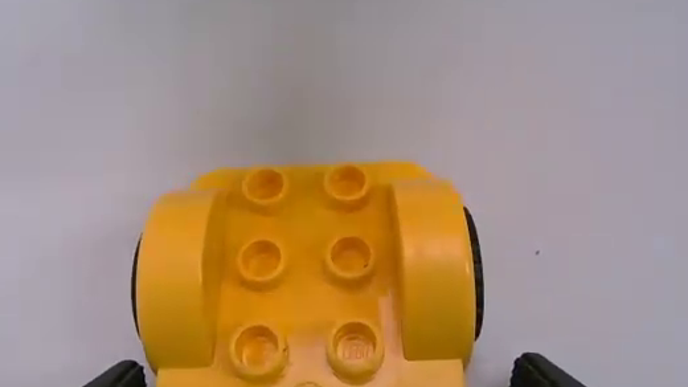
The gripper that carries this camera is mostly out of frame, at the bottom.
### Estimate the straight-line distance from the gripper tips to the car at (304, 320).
0.8 in

